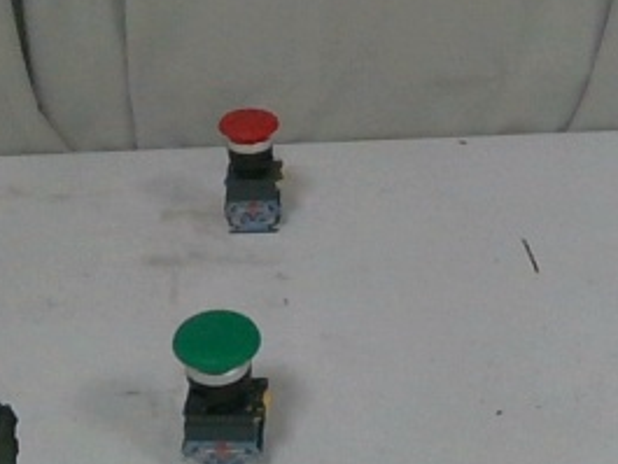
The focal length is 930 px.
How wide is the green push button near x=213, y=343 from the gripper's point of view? 0.037 m.
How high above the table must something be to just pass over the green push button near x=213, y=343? 0.077 m.
